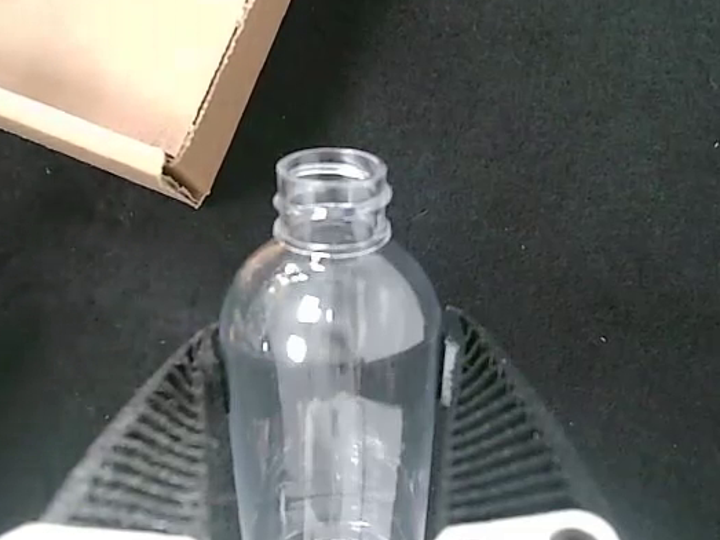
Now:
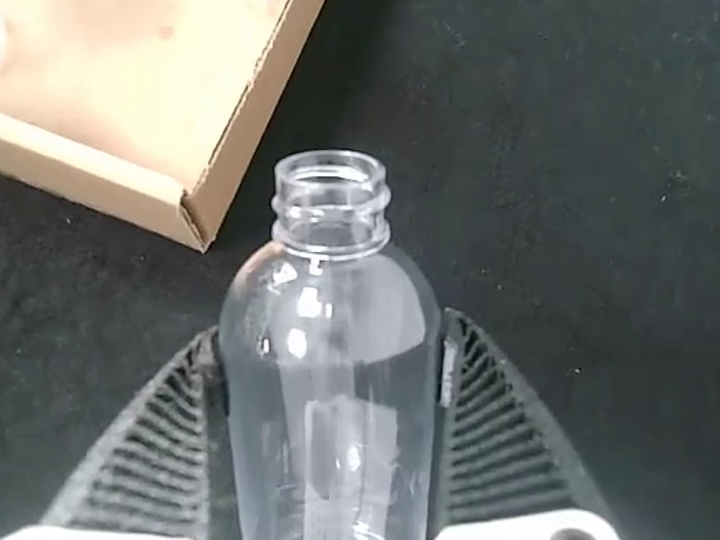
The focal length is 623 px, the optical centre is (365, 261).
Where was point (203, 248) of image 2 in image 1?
[196, 204]
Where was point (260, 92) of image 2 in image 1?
[253, 30]
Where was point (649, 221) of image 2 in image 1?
[698, 171]
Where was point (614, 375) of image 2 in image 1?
[644, 344]
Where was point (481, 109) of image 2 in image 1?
[513, 36]
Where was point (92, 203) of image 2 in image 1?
[71, 155]
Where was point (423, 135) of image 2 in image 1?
[444, 69]
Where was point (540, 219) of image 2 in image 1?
[574, 169]
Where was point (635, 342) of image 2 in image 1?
[670, 308]
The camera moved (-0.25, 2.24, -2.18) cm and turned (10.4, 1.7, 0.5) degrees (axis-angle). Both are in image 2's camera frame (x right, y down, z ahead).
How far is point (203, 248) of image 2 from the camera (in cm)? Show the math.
Same point in image 1: (196, 204)
Lens distortion: small
Corrected for the turn = (196, 204) rotated by (-10.4, -1.7, -0.5) degrees = (176, 319)
Parallax in y = 319 - 248 = 71 px
Pixels from centre = 319 - 261 = 58 px
Depth = (focal length × move down - pixels from centre × move ahead) / parallax = (623 × 2.24 - 58 × (-2.18)) / 71 = (1395.52 - (-126.44)) / 71 = 1521.96 / 71 = 21.4 cm
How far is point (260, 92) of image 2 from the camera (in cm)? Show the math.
Same point in image 1: (253, 30)
Lens distortion: small
Corrected for the turn = (253, 30) rotated by (-10.4, -1.7, -0.5) degrees = (238, 152)
Parallax in y = 152 - 92 = 60 px
Pixels from centre = 152 - 261 = -109 px
Depth = (focal length × move down - pixels from centre × move ahead) / parallax = (623 × 2.24 - (-109) × (-2.18)) / 60 = (1395.52 - 237.62) / 60 = 1157.9 / 60 = 19.3 cm
